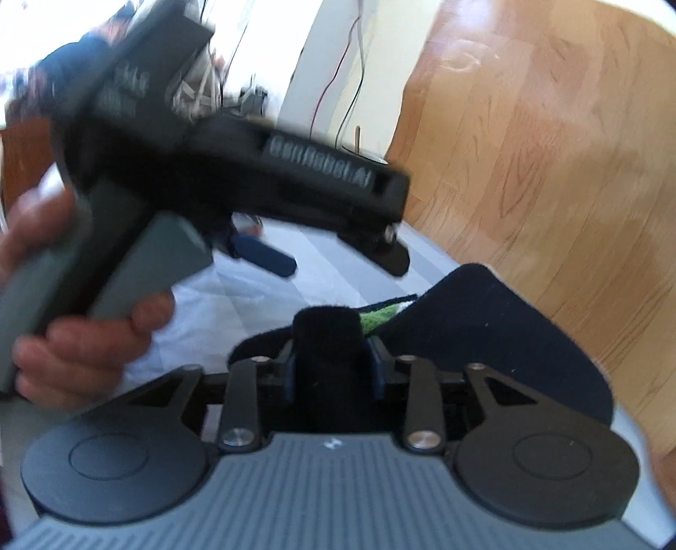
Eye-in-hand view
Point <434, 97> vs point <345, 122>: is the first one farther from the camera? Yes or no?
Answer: no
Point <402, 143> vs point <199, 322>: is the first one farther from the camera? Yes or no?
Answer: yes
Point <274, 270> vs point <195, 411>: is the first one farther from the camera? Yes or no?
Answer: yes
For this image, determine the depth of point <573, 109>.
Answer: 31.6 cm
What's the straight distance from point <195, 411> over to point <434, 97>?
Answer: 62.0 cm
